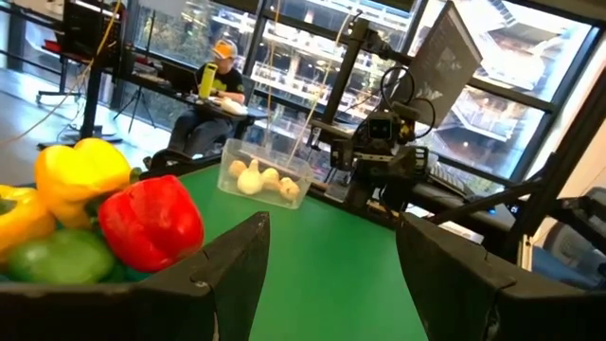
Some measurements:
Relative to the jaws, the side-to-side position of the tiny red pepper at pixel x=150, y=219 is 0.136 m left.
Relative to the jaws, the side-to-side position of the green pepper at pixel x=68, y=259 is 0.196 m left.
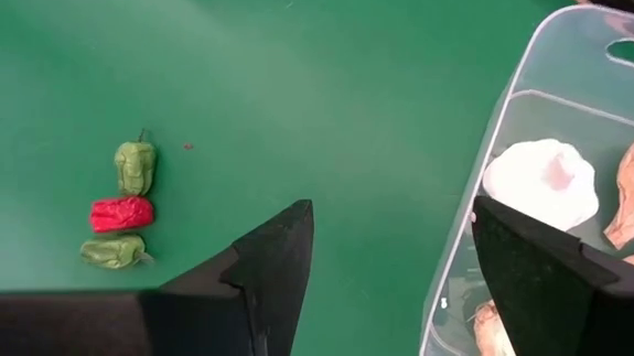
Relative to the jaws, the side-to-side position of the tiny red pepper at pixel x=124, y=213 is 0.159 m left.
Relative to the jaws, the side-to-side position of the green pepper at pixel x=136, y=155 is 0.156 m left.
